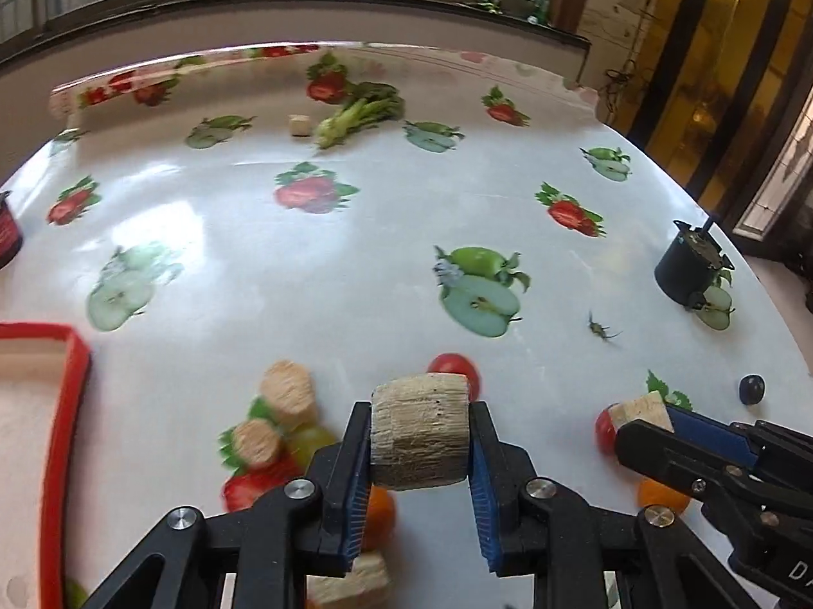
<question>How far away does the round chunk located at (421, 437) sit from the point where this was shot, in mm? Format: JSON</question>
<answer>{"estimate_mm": 101}</answer>
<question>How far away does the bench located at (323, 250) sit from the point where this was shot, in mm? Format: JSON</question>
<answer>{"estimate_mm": 288}</answer>
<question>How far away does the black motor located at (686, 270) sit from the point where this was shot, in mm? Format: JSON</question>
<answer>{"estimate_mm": 305}</answer>
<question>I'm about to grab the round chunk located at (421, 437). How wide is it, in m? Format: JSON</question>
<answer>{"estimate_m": 0.027}</answer>
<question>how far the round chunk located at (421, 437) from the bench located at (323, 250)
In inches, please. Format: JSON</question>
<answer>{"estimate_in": 8.5}</answer>
